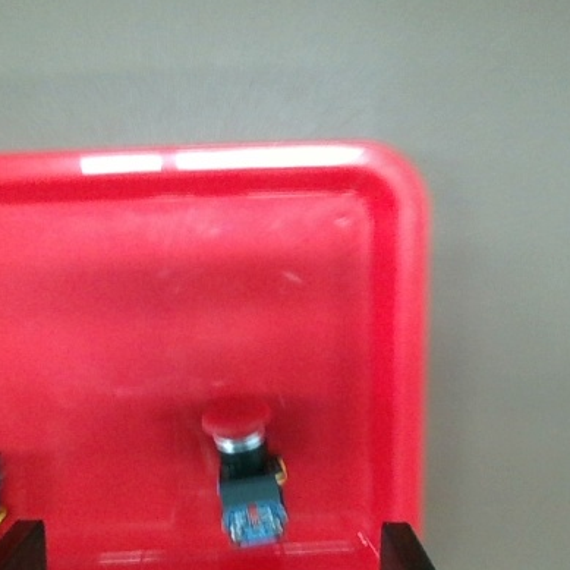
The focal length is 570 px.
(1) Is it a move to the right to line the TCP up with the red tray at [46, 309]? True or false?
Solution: False
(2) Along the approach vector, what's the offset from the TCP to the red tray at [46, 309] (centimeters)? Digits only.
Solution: 15
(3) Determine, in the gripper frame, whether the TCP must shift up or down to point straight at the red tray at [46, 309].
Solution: up
